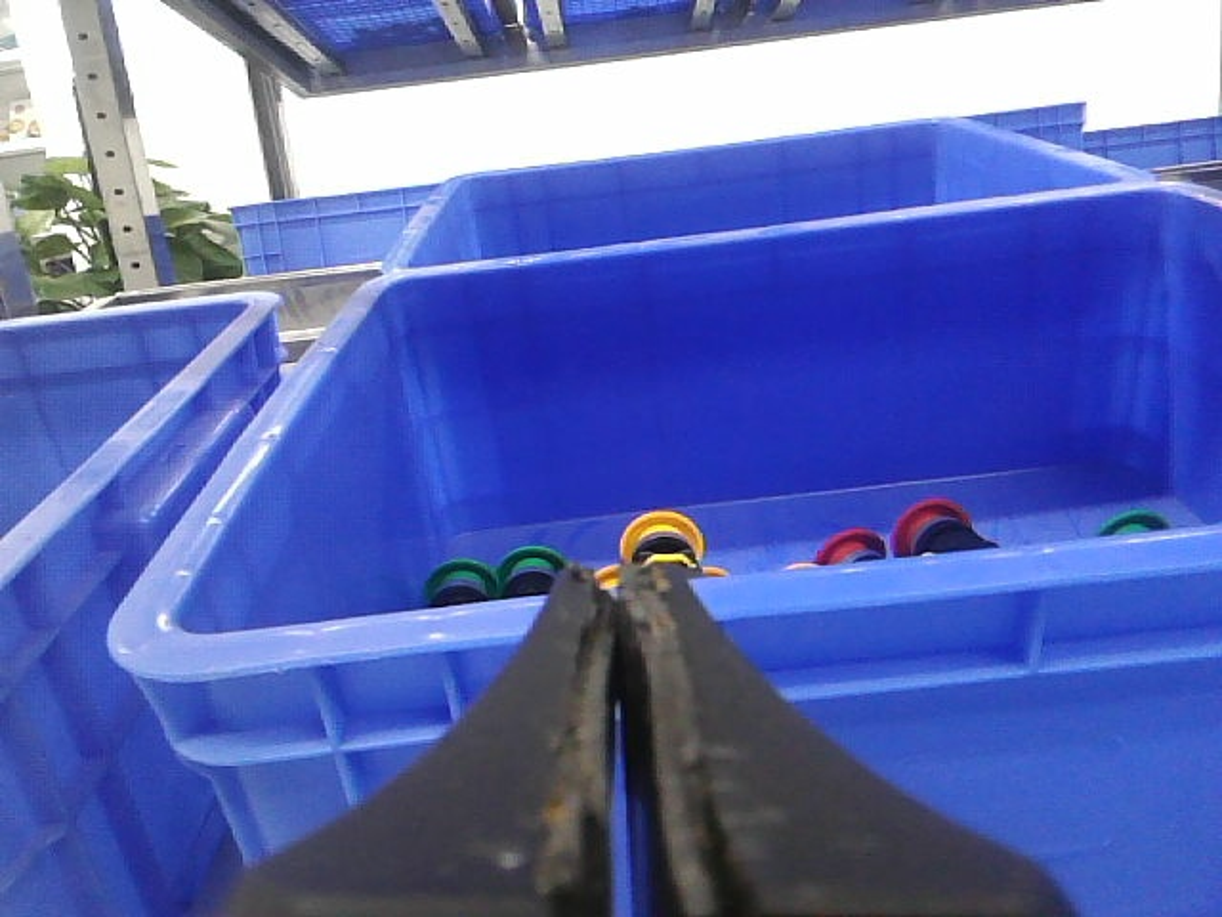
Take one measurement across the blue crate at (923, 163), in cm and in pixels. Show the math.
Real size: about 43.2 cm
Edge pixels: (408, 226), (1058, 148)
Size in pixels = sqrt((1058 - 408)^2 + (226 - 148)^2) = 655 px
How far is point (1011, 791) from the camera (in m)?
0.238
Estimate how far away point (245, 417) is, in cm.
41.1
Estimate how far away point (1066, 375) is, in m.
0.524
